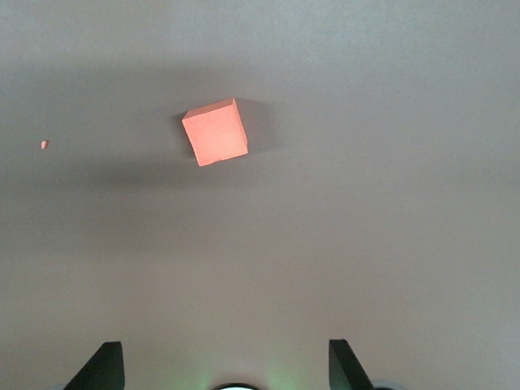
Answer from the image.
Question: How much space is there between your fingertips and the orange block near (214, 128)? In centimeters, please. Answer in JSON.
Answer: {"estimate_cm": 29}

